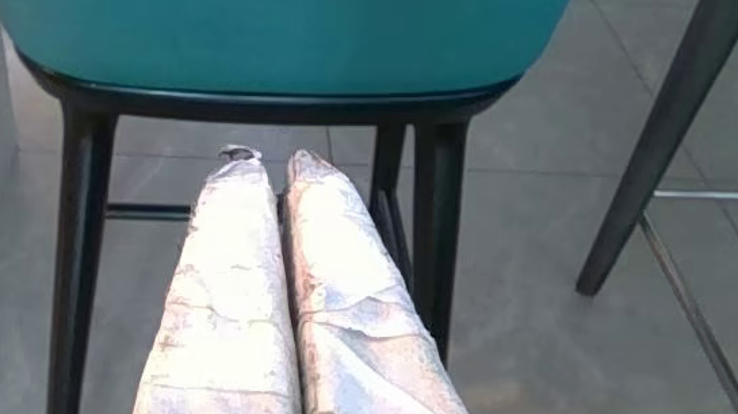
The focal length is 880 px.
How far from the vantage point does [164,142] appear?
1.442 metres

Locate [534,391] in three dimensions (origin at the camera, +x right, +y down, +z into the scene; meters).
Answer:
(0.204, 0.236, 1.170)

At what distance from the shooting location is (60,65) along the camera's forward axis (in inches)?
22.14

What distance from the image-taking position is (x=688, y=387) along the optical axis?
1220 mm

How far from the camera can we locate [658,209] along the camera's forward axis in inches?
59.47

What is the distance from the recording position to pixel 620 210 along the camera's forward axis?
1228mm

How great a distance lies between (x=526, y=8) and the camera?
0.577m

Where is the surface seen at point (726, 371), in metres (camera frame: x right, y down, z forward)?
(0.390, 0.184, 1.062)

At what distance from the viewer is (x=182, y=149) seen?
1436mm

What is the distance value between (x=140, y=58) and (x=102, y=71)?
0.031m

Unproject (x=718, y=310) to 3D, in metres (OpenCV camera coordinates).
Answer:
(0.481, 0.147, 1.344)

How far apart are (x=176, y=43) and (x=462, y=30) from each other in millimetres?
177

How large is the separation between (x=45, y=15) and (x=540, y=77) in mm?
1354

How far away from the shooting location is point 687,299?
3.779 ft

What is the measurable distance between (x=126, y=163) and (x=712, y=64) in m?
0.834

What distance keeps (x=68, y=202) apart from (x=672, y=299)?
0.950 meters

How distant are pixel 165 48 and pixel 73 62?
0.067 metres

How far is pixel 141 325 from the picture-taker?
1.132 m
